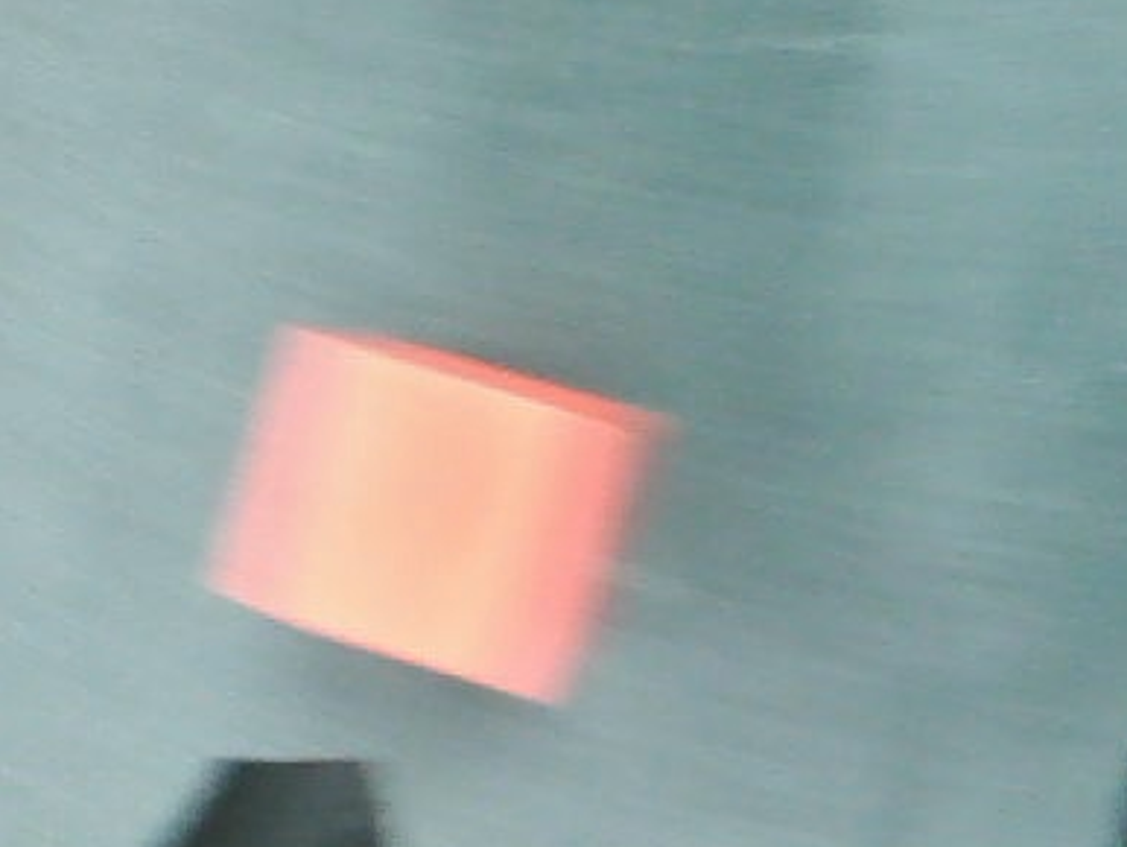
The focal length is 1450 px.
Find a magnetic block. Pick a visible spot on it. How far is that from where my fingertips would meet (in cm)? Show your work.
Where the fingertips would meet: pixel (741, 820), depth: about 12.0 cm
Magnetic block: pixel (433, 503), depth: about 16.9 cm
Forward = object depth - fingertip depth = 16.9 - 12.0 = 4.9 cm
Right of the fingertips: about -3.6 cm
Down from the fingertips: about -2.5 cm
Total distance = sqrt(forward^2 + right^2 + down^2) = sqrt(4.9^2 + (-3.6)^2 + (-2.5)^2) = 6.6 cm
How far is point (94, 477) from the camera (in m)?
0.210
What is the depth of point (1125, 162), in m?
0.195
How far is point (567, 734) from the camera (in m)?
0.205
